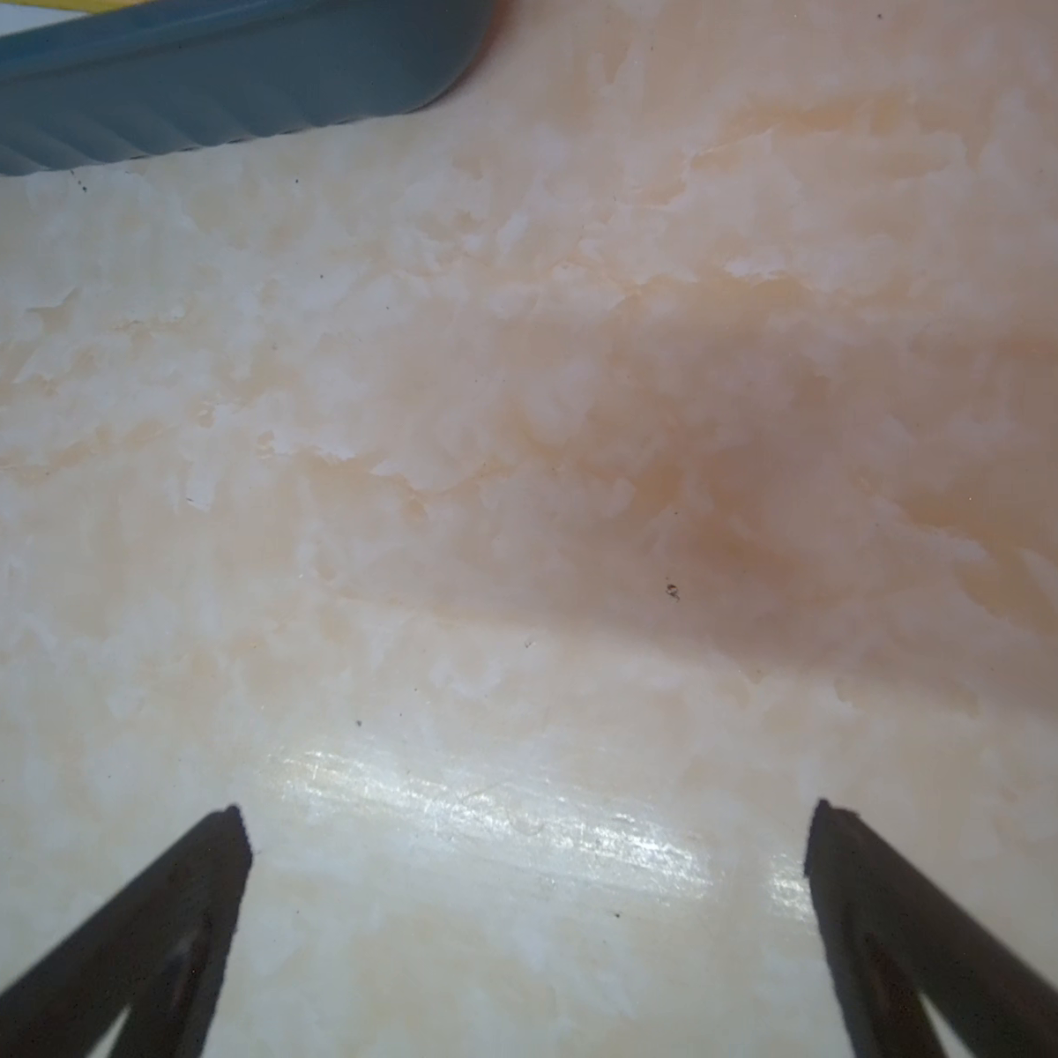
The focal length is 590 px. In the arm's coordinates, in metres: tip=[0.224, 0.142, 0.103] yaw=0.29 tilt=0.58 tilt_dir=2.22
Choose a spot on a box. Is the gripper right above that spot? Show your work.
Box: pixel (84, 111)
Going straight down, the gripper lands at: (586, 714)
Error right in the image ≈ -0.164 m
Error up in the image ≈ 0.182 m
Image right, in the arm's axes = (cos(yaw), sin(yaw)) = (cos(0.29), sin(0.29)) = (0.958, 0.286)
Image up, in the arm's axes = (-sin(yaw), cos(yaw)) = (-0.286, 0.958)
Move = error right · image right + error up · image up = -0.164 · (0.958, 0.286) + 0.182 · (-0.286, 0.958) = (-0.209, 0.127) m
Goal = tip + move = (0.224, 0.142) + (-0.209, 0.127) = (0.015, 0.269) m
Length of the move = √((-0.209)² + 0.127²) = 0.245 m
Lined up (within 0.02 m)? 0.245 ≥ 0.02, so no
